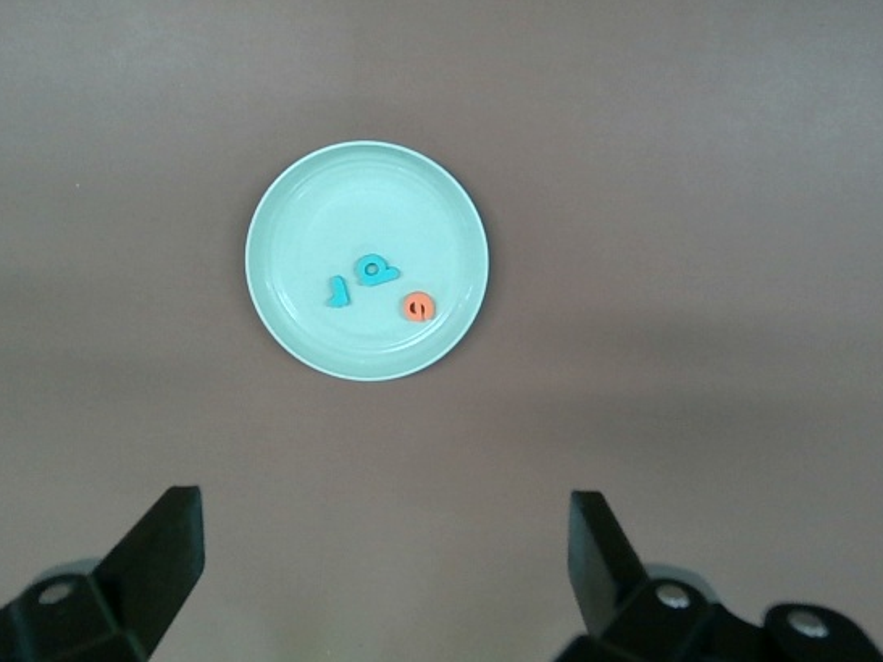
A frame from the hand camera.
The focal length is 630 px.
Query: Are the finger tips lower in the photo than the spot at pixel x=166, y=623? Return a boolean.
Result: false
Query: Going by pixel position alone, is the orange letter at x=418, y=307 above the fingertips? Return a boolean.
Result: true
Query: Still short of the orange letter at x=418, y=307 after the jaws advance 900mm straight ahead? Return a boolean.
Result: false
